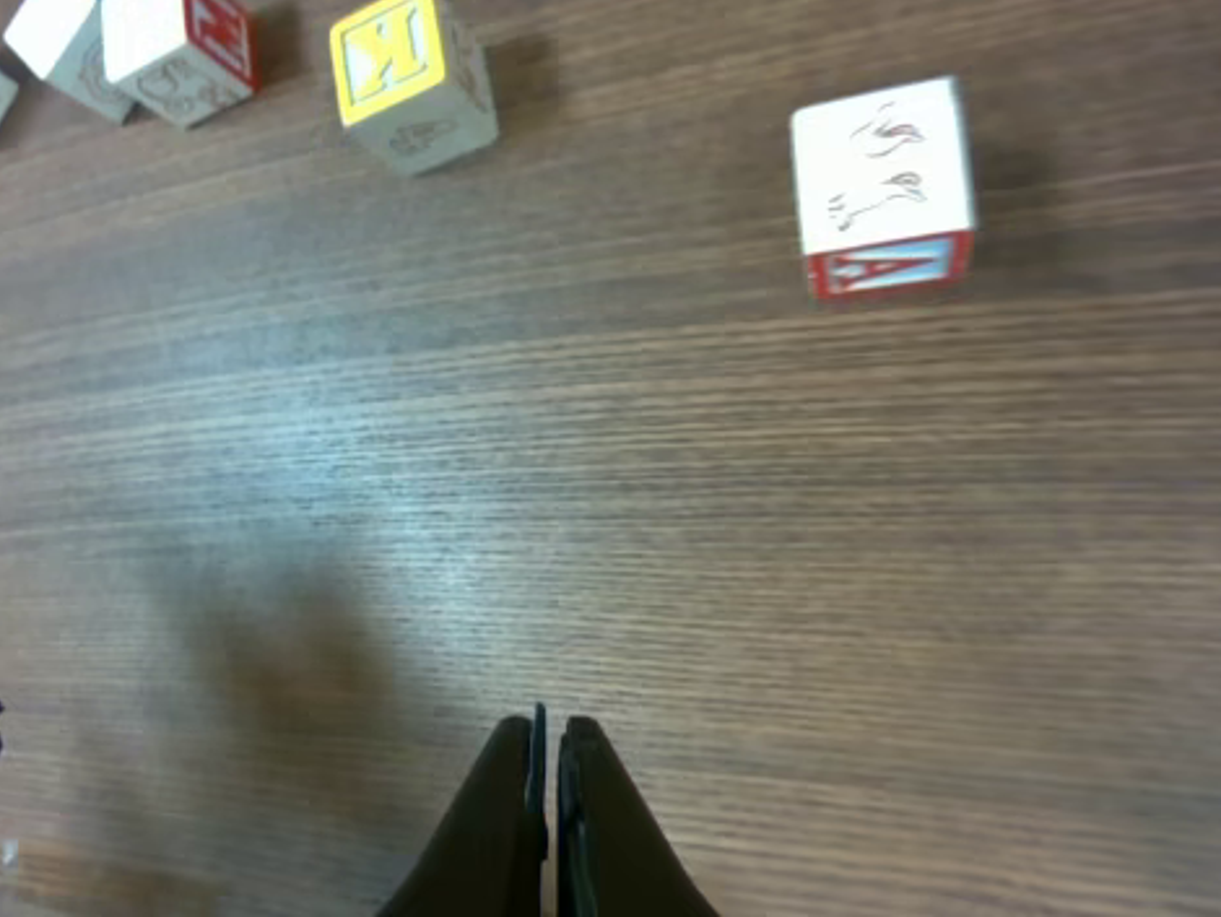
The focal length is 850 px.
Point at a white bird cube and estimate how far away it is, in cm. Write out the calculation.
Location: (884, 188)
Opposite edges: (868, 95), (899, 288)
Size in pixels = sqrt((899 - 868)^2 + (288 - 95)^2) = 195 px
Physical size: about 3.8 cm
Distance = focal length * physical size / size in pixels = 850 * 3.8 / 195 = 16.6 cm
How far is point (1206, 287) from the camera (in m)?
0.160
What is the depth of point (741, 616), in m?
0.183
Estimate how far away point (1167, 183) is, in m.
0.165
